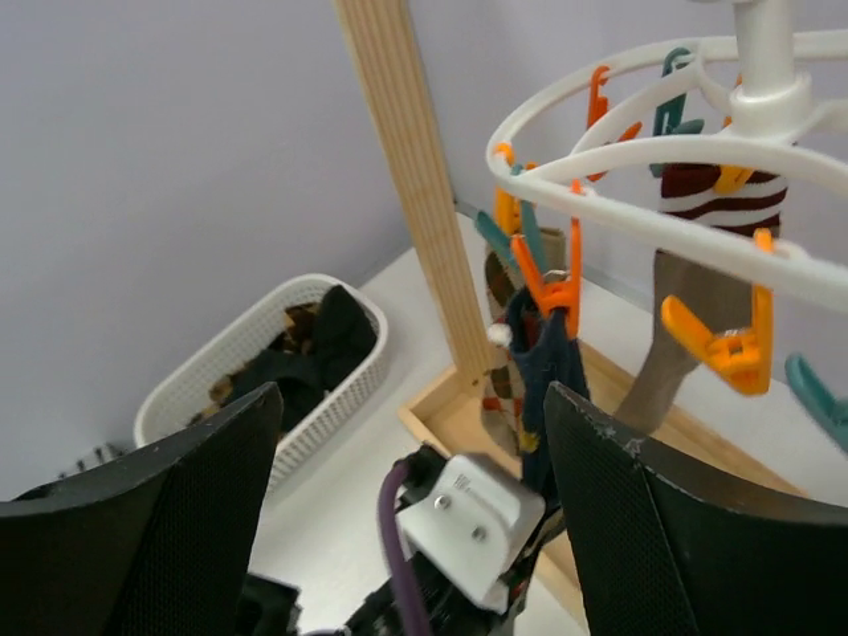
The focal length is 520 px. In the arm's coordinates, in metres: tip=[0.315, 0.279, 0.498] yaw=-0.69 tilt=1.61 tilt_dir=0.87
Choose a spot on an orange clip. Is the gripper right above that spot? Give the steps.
Orange clip: pixel (551, 297)
Going straight down, the gripper lands at: (460, 516)
Error right in the picture ≈ 0.053 m
Error up in the picture ≈ 0.090 m
Picture right, in the arm's axes = (cos(yaw), sin(yaw)) = (cos(-0.69), sin(-0.69)) = (0.771, -0.637)
Picture up, in the arm's axes = (-sin(yaw), cos(yaw)) = (0.637, 0.771)
Move = error right * picture right + error up * picture up = 0.053 * (0.771, -0.637) + 0.090 * (0.637, 0.771) = (0.098, 0.036) m
Goal = tip + move = (0.315, 0.279) + (0.098, 0.036) = (0.413, 0.315) m
Distance to move = sqrt(0.098^2 + 0.036^2) = 0.104 m
Lined up (within 0.02 m)? 0.104 >= 0.02, so no
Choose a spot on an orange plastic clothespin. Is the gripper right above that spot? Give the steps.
Orange plastic clothespin: pixel (734, 178)
Going straight down, the gripper lands at: (460, 516)
Error right in the picture ≈ 0.154 m
Error up in the picture ≈ 0.144 m
Picture right, in the arm's axes = (cos(yaw), sin(yaw)) = (cos(-0.69), sin(-0.69)) = (0.771, -0.637)
Picture up, in the arm's axes = (-sin(yaw), cos(yaw)) = (0.637, 0.771)
Move = error right * picture right + error up * picture up = 0.154 * (0.771, -0.637) + 0.144 * (0.637, 0.771) = (0.210, 0.013) m
Goal = tip + move = (0.315, 0.279) + (0.210, 0.013) = (0.525, 0.292) m
Distance to move = sqrt(0.210^2 + 0.013^2) = 0.210 m
Lined up (within 0.02 m)? 0.210 >= 0.02, so no
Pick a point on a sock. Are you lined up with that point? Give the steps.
Sock: pixel (690, 192)
Going straight down, the gripper lands at: (460, 516)
Error right in the picture ≈ 0.134 m
Error up in the picture ≈ 0.146 m
Picture right, in the arm's axes = (cos(yaw), sin(yaw)) = (cos(-0.69), sin(-0.69)) = (0.771, -0.637)
Picture up, in the arm's axes = (-sin(yaw), cos(yaw)) = (0.637, 0.771)
Move = error right * picture right + error up * picture up = 0.134 * (0.771, -0.637) + 0.146 * (0.637, 0.771) = (0.196, 0.027) m
Goal = tip + move = (0.315, 0.279) + (0.196, 0.027) = (0.511, 0.306) m
Distance to move = sqrt(0.196^2 + 0.027^2) = 0.198 m
Lined up (within 0.02 m)? 0.198 >= 0.02, so no
